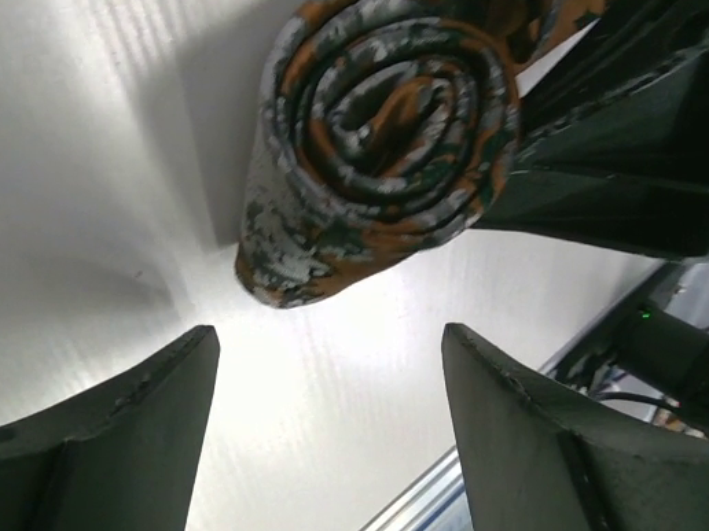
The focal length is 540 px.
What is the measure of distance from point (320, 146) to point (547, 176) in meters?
0.071

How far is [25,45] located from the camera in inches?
4.00

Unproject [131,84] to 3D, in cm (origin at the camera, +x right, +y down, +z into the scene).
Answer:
(-5.0, -4.1, 11.8)

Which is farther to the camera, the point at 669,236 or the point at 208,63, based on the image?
the point at 669,236

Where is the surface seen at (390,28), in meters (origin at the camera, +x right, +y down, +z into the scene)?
(0.008, -0.057, 0.129)

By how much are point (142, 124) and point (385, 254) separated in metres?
0.066

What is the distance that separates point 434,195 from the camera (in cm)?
13.3

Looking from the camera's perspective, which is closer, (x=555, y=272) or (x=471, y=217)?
(x=471, y=217)

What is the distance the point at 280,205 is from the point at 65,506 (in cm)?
8.5

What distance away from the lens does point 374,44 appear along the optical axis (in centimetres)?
12.7

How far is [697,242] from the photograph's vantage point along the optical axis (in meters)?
0.157

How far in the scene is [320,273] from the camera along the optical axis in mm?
144

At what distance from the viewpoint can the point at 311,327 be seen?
19.9cm

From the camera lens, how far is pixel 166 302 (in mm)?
150

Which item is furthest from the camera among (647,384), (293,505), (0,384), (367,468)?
(647,384)

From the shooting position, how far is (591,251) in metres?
0.361

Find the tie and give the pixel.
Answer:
(386, 106)
